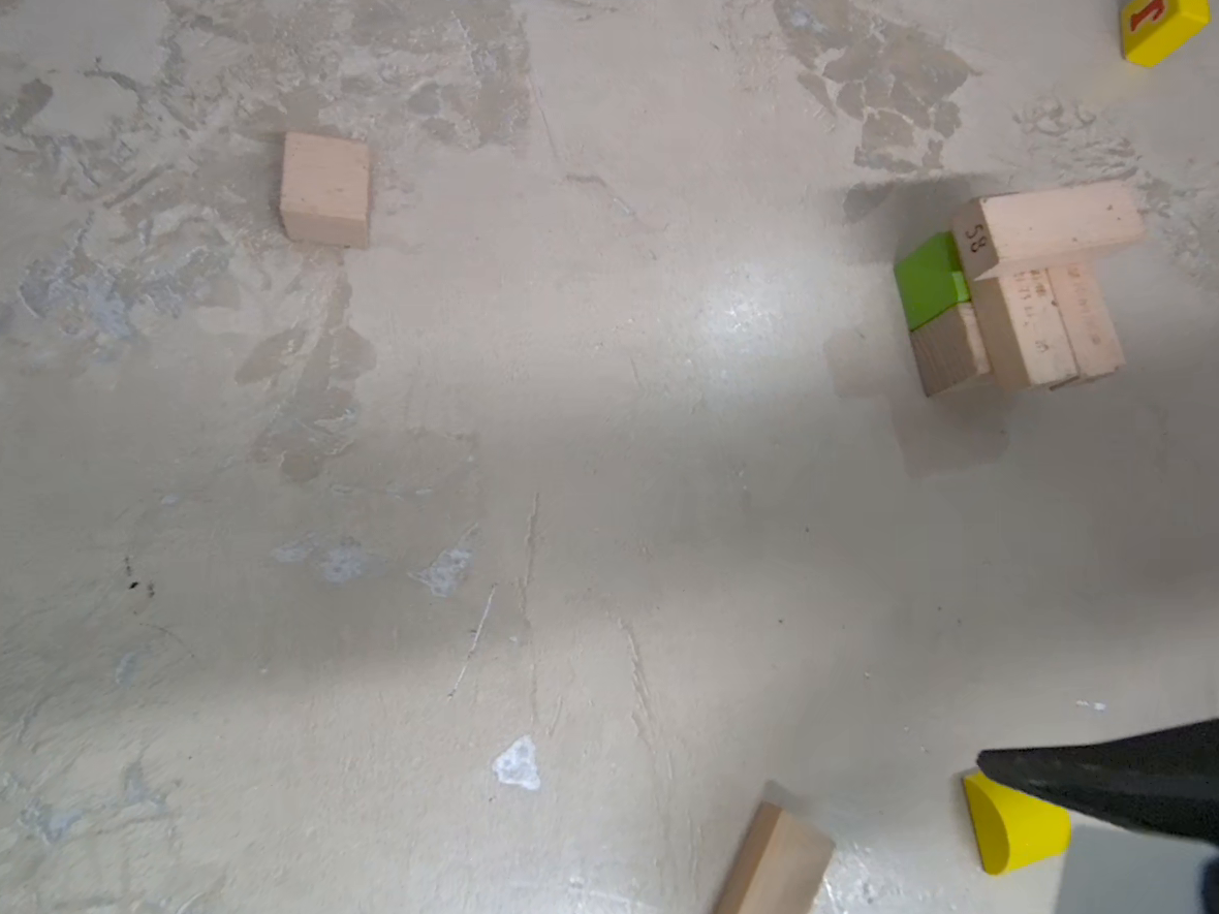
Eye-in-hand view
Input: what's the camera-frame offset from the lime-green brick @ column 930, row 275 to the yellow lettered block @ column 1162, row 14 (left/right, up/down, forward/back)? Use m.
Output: 0.150 m to the right, 0.143 m up, 0.056 m forward
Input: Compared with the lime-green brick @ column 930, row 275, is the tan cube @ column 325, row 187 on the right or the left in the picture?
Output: left
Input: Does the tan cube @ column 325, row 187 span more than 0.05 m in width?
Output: nope
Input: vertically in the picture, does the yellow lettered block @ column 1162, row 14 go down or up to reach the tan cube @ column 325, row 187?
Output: down
